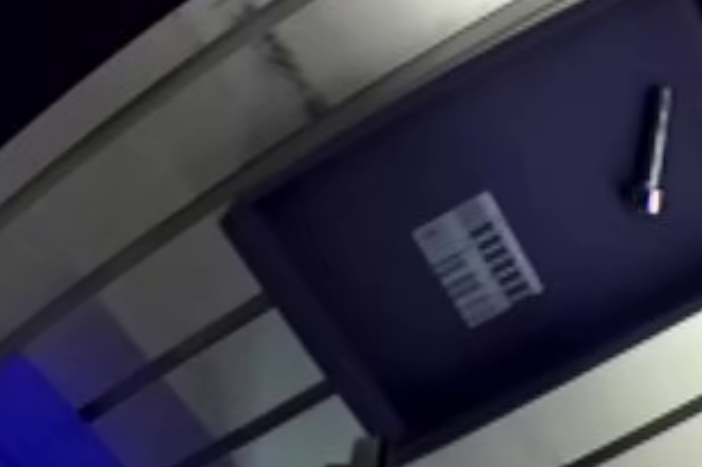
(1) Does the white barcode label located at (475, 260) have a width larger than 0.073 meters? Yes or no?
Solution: No.
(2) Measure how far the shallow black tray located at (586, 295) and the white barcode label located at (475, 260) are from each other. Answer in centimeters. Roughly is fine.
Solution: My estimate is 5 centimeters.
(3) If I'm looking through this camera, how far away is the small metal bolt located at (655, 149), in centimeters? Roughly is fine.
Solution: I'd say 33 centimeters.
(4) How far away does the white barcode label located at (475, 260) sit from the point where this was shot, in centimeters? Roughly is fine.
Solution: 36 centimeters or so.
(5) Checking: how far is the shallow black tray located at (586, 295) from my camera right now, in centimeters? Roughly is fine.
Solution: The camera is 37 centimeters from the shallow black tray located at (586, 295).
